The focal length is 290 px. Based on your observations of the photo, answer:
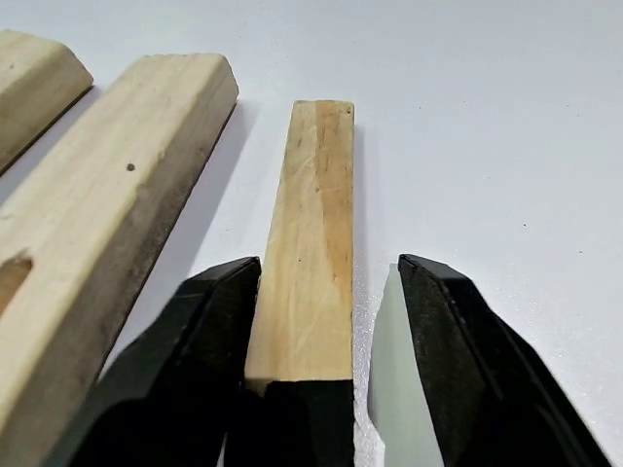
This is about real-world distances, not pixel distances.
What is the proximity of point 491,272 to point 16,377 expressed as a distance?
128 millimetres

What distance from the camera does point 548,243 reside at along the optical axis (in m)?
0.107

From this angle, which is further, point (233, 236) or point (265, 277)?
point (233, 236)

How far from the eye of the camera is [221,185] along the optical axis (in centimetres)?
11.8

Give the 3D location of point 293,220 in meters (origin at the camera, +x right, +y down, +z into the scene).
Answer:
(-0.009, -0.009, 0.094)

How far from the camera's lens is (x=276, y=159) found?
12.8cm

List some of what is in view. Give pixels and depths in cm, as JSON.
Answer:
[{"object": "short crossbar", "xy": [310, 243], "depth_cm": 8.9}]

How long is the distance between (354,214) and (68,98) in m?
0.136

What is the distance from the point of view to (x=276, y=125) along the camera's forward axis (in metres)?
0.139

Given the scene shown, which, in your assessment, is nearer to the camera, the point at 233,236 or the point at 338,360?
the point at 338,360

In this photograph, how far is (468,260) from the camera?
0.103m

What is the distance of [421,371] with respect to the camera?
0.083 meters

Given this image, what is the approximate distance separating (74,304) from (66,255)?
0.047 ft

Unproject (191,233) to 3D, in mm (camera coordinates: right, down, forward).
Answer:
(-47, -6, 106)

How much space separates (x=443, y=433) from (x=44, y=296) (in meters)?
0.099

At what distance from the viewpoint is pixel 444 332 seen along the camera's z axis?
6.9 centimetres

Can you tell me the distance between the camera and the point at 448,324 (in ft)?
0.222

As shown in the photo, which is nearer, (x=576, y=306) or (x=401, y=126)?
(x=576, y=306)
